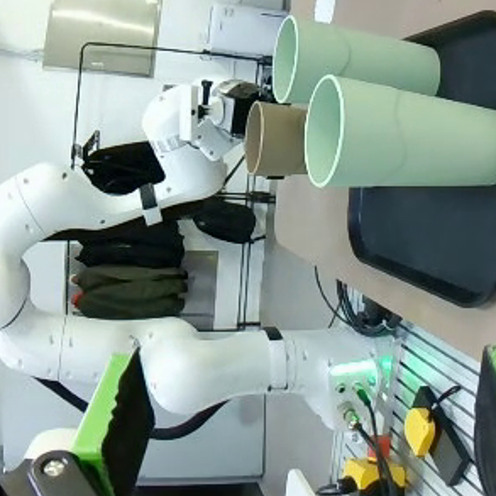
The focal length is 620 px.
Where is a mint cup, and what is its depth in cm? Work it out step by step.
Position in the image: (371, 134)
Endpoints: (407, 92), (407, 185)
Size in the image = 185 - 92 = 93 px
Actual size ~ 7.2 cm
Depth = focal length * actual size / size in the image = 620 * 7.2 / 93 = 48.0 cm
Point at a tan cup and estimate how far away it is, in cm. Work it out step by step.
Position in the image: (273, 126)
Endpoints: (275, 105), (275, 176)
Size in the image = 176 - 105 = 71 px
Actual size ~ 7.9 cm
Depth = focal length * actual size / size in the image = 620 * 7.9 / 71 = 69.0 cm
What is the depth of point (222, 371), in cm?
95.7
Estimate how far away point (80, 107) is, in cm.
404.6
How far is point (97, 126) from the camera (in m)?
4.083
